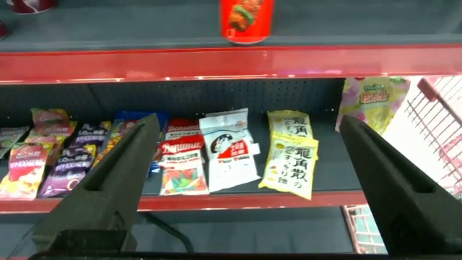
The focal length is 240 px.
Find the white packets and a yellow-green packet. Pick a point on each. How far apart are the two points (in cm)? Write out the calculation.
White packets: pixel (230, 150), depth: about 66.1 cm
Yellow-green packet: pixel (293, 153), depth: about 67.1 cm
Difference across the image: about 17.6 cm
Depth difference = 67.1 - 66.1 = 1.0 cm
Straight-line distance = sqrt(difference across the image^2 + depth difference^2) = sqrt(17.6^2 + 1.0^2) = 17.6 cm
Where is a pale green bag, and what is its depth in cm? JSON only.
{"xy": [372, 101], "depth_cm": 66.9}
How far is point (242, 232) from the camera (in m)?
0.927
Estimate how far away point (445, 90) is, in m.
0.554
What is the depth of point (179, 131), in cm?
73.3
